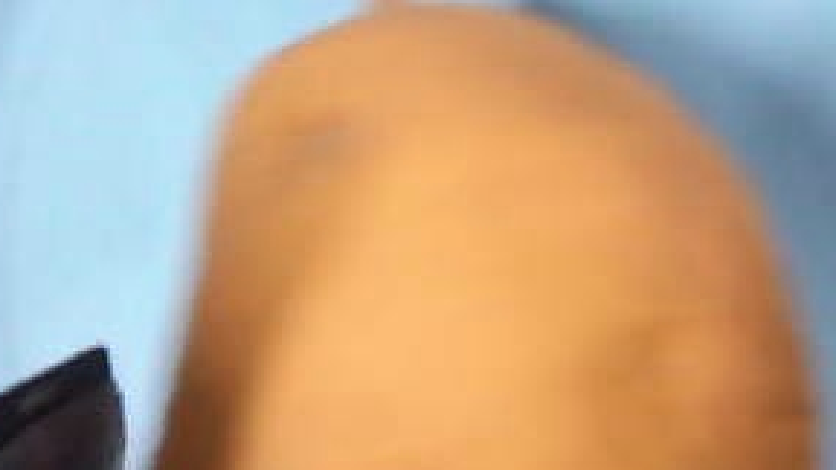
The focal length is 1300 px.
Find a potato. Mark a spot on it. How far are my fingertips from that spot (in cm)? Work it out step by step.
Where the fingertips would meet: at (582, 384), depth ≈ 13.4 cm
Potato: at (489, 398), depth ≈ 9.9 cm
Forward = object depth − fingertip depth = 9.9 − 13.4 = -3.5 cm
Right of the fingertips ≈ -0.7 cm
Down from the fingertips ≈ -0.6 cm
Total distance = √(forward² + right² + down²) = √((-3.5)² + (-0.7)² + (-0.6)²) = 3.6 cm
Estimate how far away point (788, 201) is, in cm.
15.3
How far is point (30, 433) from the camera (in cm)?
11.0
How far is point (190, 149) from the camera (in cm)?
16.4
